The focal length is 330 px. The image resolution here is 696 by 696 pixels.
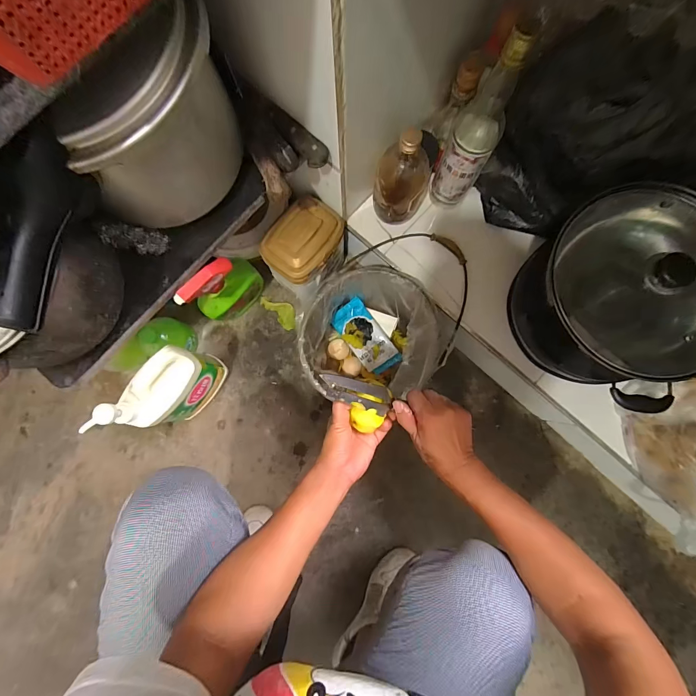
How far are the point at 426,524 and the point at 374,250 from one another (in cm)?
55.0

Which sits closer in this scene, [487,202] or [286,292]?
[487,202]

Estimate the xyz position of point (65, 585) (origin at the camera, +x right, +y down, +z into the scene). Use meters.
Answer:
(-0.561, 0.472, 0.655)

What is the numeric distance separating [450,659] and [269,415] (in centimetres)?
48.7

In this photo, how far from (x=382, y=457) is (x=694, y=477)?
0.476 metres

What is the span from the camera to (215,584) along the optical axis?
327 millimetres

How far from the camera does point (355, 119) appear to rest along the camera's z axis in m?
0.562

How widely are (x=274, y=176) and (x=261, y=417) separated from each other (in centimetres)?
46.6

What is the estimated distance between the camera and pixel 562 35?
39.6 centimetres

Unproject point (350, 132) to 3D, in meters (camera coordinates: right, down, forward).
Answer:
(0.004, -0.376, 0.576)

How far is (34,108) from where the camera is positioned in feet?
0.667

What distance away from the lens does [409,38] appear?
0.470 meters

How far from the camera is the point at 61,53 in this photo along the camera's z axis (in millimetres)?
176

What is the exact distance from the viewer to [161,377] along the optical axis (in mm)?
516

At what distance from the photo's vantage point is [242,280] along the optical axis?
584 mm

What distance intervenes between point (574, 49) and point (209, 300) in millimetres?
626

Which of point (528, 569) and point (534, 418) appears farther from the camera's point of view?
point (534, 418)

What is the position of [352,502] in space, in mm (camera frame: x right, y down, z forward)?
(8, 320, 682)

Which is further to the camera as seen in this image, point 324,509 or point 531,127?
point 531,127

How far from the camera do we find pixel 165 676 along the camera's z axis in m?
0.226

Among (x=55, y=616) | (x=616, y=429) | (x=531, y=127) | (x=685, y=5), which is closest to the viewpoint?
(x=685, y=5)

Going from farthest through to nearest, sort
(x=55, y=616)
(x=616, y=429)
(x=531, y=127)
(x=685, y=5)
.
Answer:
(x=55, y=616) → (x=616, y=429) → (x=531, y=127) → (x=685, y=5)

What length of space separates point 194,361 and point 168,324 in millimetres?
135
